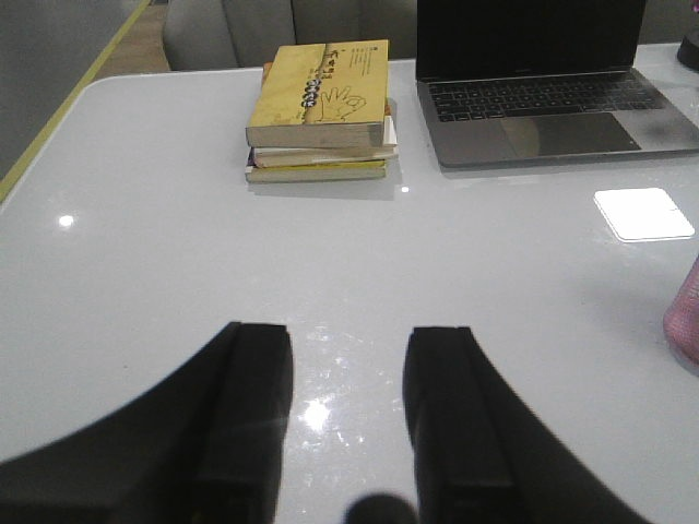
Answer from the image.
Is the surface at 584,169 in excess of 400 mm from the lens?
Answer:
yes
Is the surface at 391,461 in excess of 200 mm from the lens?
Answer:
yes
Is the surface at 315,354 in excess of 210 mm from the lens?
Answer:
yes
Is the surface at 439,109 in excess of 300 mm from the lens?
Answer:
yes
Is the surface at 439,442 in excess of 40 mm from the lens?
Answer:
yes
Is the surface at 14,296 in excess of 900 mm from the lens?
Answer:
no
